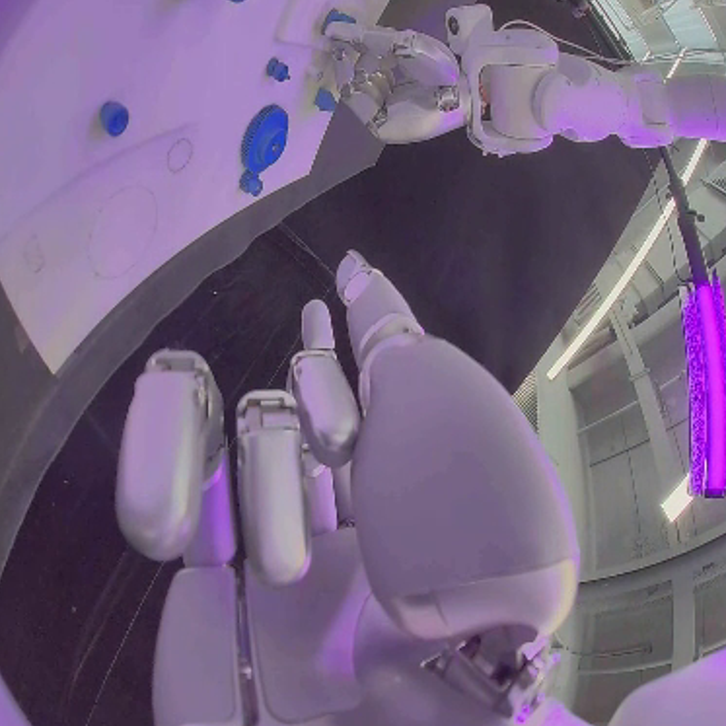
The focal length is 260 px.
more distant of the round blue knob at <265, 135> / point <310, 109> ... Point <310, 109>.
point <166, 283> distance to camera ... 23.2 cm.
point <357, 152> distance to camera ... 52.3 cm.
which nearer point <477, 306> or point <287, 294> ... Point <287, 294>.
dist point <166, 283> to the round blue knob at <265, 135> ... 15.8 cm.
point <363, 236> z distance from camera ... 101.5 cm.
